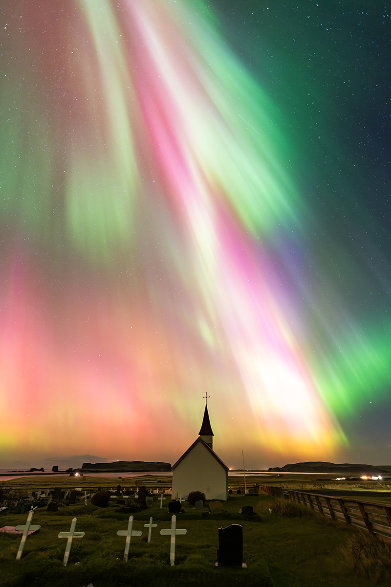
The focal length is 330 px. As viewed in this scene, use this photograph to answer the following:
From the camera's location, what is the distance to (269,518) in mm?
21750

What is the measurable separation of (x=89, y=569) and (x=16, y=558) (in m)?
3.23

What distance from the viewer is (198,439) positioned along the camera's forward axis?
3978 cm

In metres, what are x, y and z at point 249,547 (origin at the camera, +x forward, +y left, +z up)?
(13.90, -2.26, -10.55)

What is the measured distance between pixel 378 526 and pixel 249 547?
17.9ft

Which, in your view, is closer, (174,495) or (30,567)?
(30,567)

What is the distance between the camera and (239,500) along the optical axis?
1435 inches

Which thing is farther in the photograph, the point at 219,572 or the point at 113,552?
the point at 113,552

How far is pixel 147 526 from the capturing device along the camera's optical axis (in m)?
14.7

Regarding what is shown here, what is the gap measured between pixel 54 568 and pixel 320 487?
67525 mm

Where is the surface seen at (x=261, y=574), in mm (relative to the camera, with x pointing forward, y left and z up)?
(10234, -2011, -8591)

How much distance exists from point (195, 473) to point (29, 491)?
40.6 m

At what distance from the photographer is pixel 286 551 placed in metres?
13.0

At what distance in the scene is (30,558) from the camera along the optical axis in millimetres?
11539

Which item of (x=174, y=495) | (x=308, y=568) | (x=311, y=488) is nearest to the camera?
(x=308, y=568)

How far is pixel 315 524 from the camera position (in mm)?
16906

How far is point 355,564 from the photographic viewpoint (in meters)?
10.2

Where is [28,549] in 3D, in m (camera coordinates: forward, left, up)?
(12.86, 6.42, -9.82)

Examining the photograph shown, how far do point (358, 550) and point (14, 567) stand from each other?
435 inches

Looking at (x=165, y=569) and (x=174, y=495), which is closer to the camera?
(x=165, y=569)

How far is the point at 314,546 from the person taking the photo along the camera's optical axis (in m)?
13.0

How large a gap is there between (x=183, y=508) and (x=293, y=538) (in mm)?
17043

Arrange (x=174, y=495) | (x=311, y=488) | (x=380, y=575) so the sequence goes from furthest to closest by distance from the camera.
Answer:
(x=311, y=488)
(x=174, y=495)
(x=380, y=575)
